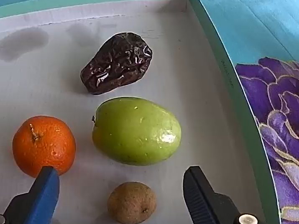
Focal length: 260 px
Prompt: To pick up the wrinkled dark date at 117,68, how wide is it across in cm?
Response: Approx. 3.5 cm.

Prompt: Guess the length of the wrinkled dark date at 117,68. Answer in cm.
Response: Approx. 5.4 cm.

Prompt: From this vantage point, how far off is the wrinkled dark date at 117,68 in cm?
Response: Approx. 18.0 cm.

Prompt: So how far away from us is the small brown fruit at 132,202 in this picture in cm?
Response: Approx. 12.6 cm.

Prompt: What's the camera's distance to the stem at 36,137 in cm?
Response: Approx. 13.9 cm.

